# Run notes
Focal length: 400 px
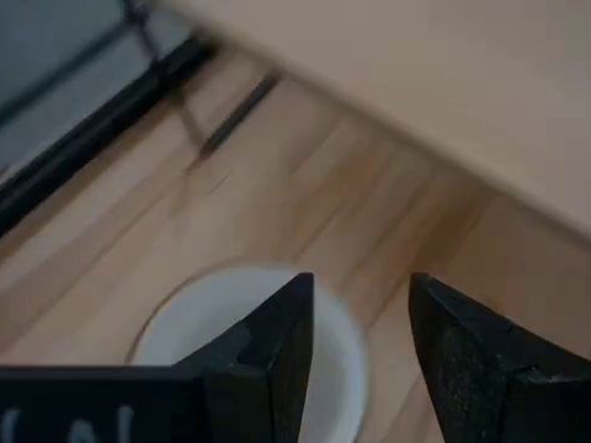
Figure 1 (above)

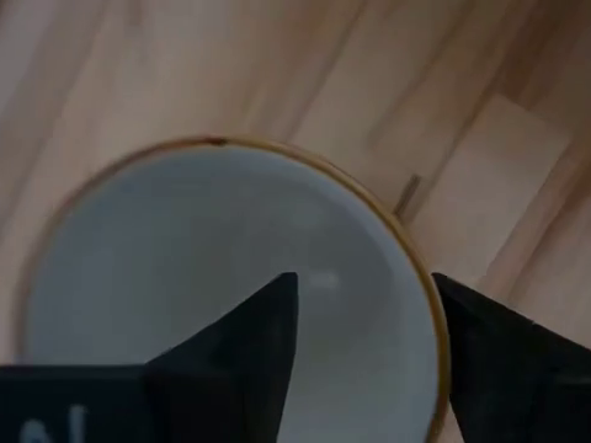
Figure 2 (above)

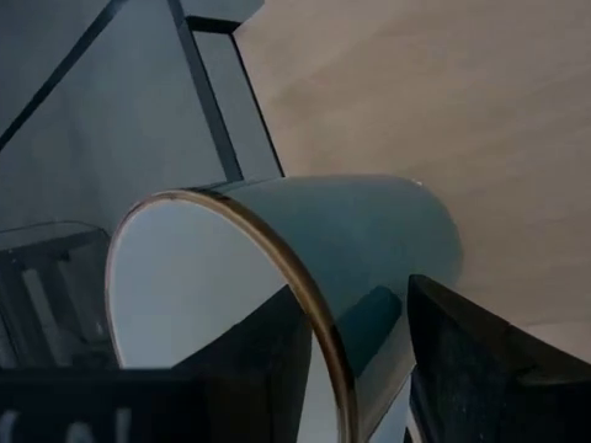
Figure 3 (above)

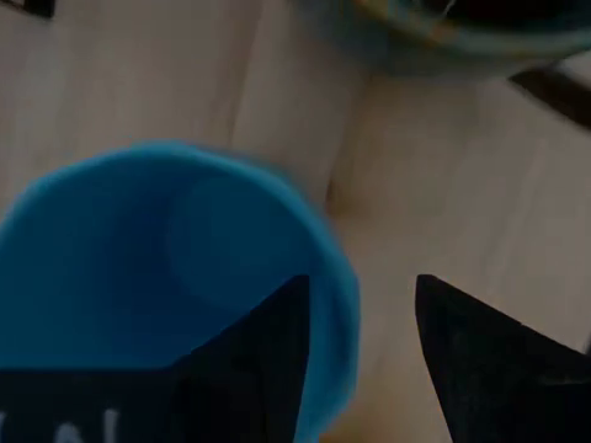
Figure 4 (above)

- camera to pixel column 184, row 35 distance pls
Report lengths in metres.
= 0.167
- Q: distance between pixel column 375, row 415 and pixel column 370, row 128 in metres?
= 0.145
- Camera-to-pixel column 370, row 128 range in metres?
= 0.172
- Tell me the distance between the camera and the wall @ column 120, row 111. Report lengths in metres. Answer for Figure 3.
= 1.771
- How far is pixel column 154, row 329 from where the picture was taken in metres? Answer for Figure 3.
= 0.147
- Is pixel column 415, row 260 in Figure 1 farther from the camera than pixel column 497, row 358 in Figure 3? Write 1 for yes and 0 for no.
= 1
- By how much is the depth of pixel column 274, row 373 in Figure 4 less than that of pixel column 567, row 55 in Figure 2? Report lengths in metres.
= 0.098
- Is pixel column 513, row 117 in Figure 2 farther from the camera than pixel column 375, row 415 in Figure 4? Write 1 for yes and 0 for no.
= 0
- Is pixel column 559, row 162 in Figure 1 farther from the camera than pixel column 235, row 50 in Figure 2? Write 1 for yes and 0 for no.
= 0
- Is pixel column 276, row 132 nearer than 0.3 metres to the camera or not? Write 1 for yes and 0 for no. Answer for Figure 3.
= 1
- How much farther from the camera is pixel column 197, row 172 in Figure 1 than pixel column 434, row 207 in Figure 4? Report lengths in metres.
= 0.127
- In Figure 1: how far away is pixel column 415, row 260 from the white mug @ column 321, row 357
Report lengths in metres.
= 0.095
